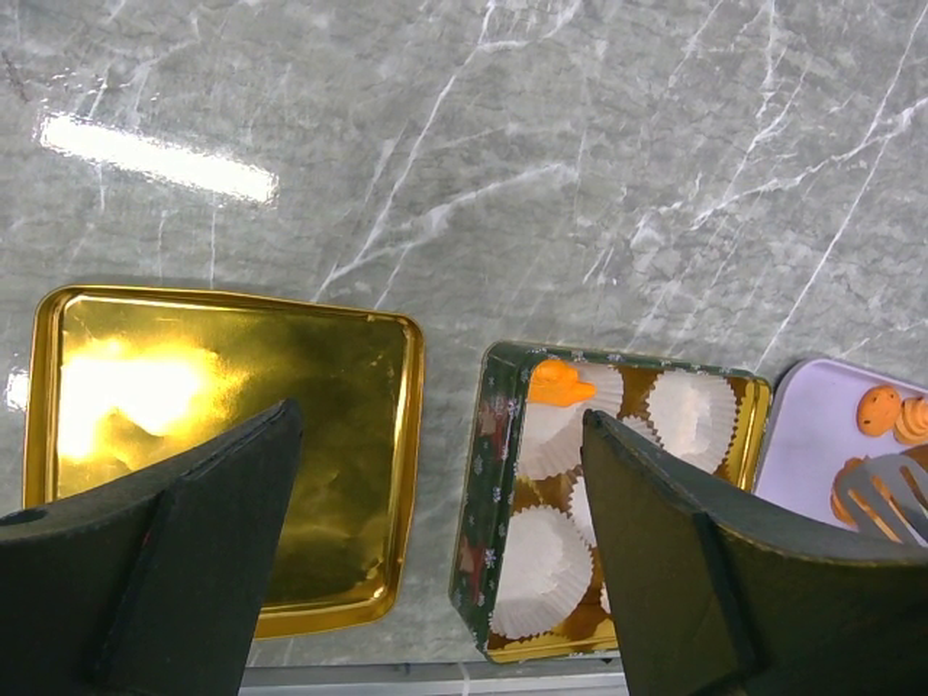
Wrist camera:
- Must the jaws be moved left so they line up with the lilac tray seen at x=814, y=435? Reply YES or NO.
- NO
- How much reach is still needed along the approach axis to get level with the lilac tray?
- about 149 millimetres
